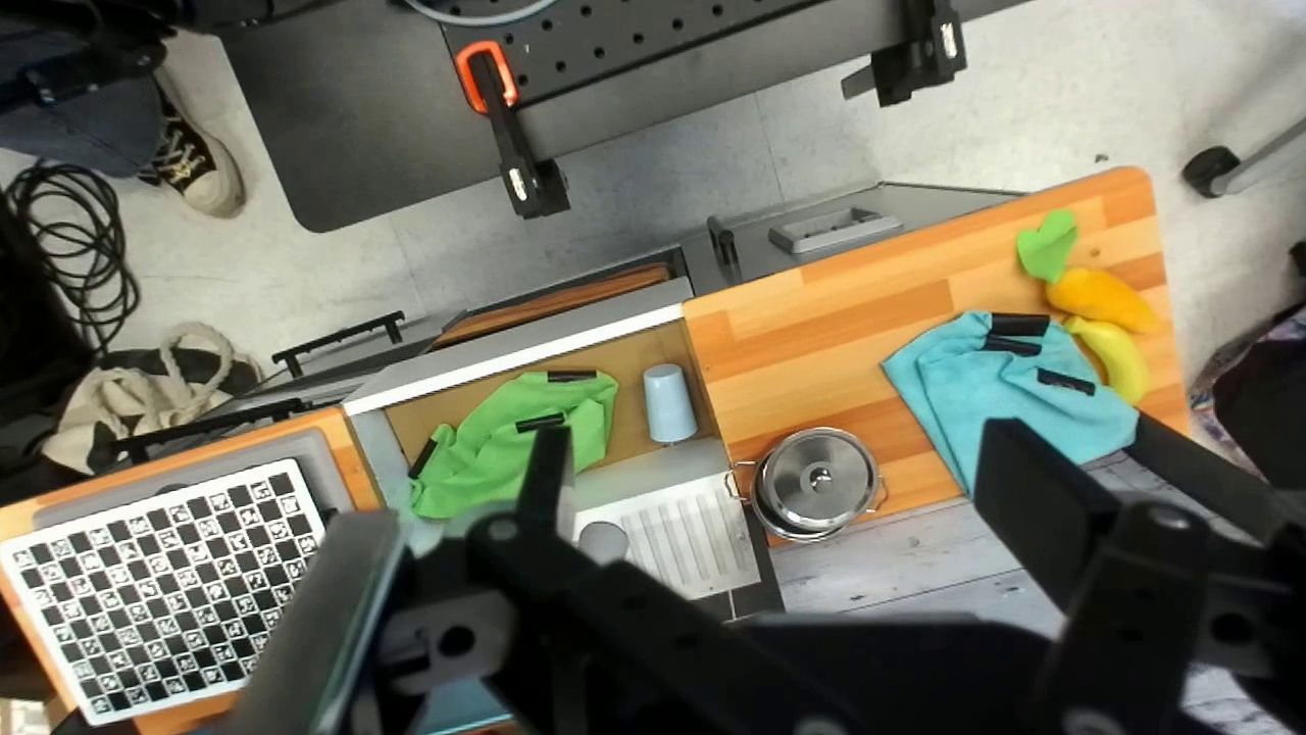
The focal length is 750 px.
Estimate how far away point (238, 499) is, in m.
0.697
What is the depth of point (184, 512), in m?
0.702
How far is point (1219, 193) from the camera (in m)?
1.091
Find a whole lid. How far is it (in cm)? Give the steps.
Location: (818, 476)
Edge pixels: (780, 518), (858, 439)
Size in pixels = √((858 - 780)² + (518 - 439)²) = 111 px
Actual size ≈ 9.7 cm
Depth = focal length × actual size / size in pixels = 750 × 9.7 / 111 = 65.5 cm
